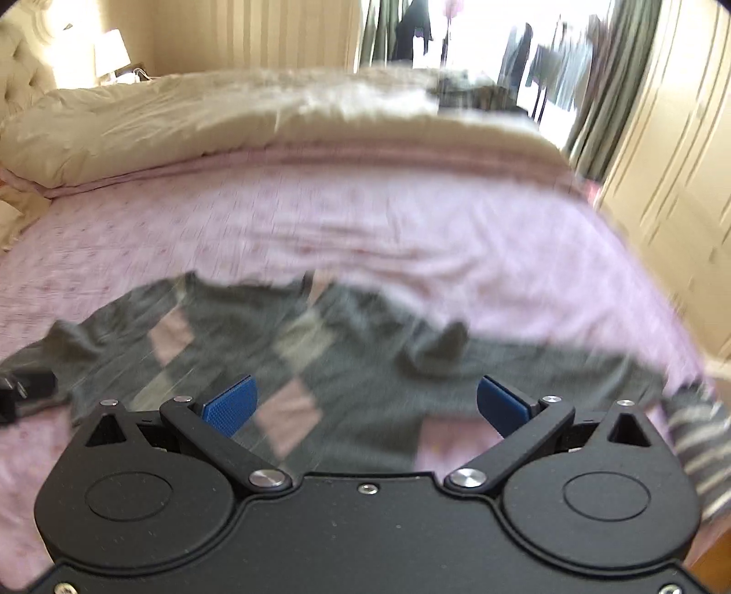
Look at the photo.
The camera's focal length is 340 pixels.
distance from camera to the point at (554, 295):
48.6 cm
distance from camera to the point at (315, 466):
29.3 cm
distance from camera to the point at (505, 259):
52.8 cm
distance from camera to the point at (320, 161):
70.1 cm
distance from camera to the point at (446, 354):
38.2 cm
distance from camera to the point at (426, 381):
36.2 cm
